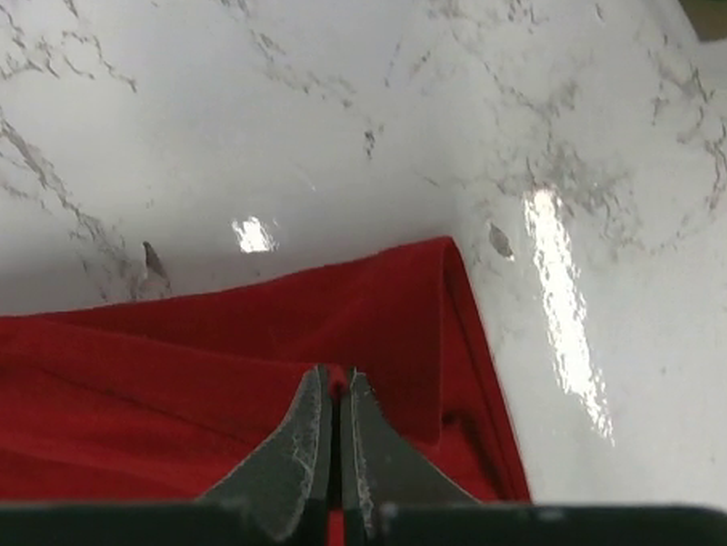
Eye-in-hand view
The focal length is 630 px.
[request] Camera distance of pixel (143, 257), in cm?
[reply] 24
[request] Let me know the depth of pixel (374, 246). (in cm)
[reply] 22
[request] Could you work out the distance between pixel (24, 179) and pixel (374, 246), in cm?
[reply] 14
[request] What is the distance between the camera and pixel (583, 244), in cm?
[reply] 21
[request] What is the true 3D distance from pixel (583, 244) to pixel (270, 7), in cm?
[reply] 13
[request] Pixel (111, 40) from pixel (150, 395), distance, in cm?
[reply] 12
